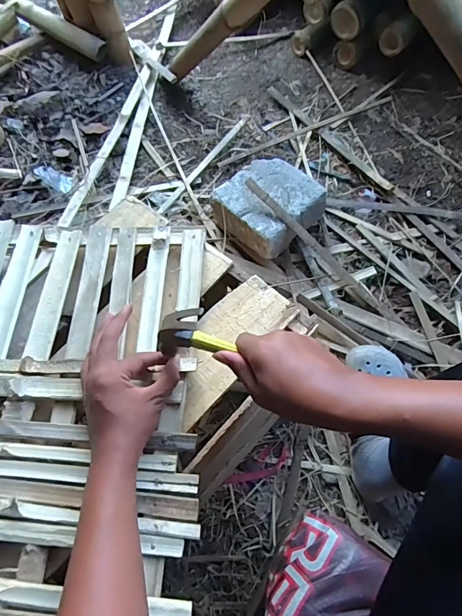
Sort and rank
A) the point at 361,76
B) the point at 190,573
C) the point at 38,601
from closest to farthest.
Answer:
the point at 38,601
the point at 190,573
the point at 361,76

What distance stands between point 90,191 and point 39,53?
0.568 meters

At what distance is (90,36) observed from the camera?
3.665 feet

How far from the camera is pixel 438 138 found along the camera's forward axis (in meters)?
1.054

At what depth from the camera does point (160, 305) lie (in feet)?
1.697

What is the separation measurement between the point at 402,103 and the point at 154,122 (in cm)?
69.6

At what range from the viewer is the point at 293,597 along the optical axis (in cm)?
48.8

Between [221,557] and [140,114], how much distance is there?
1089 mm

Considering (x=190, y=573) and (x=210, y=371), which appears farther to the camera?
(x=190, y=573)

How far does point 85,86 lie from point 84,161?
0.278 m

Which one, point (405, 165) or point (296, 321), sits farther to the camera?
point (405, 165)

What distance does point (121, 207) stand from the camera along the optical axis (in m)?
0.622

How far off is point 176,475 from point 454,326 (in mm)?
673

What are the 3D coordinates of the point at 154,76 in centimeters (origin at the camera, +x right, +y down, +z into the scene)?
(-22.6, -68.3, 116.5)

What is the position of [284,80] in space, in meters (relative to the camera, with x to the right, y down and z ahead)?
(0.161, -0.676, 1.177)

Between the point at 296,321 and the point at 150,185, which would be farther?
the point at 150,185

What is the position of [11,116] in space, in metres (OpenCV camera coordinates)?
(-0.624, -0.545, 1.124)

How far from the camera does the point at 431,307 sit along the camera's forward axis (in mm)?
858

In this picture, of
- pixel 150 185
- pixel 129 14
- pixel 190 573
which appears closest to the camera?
pixel 190 573

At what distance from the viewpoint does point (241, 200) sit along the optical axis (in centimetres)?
87.5

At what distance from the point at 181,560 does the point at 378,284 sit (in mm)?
695

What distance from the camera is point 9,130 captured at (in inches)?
43.72

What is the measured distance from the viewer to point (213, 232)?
0.966 metres
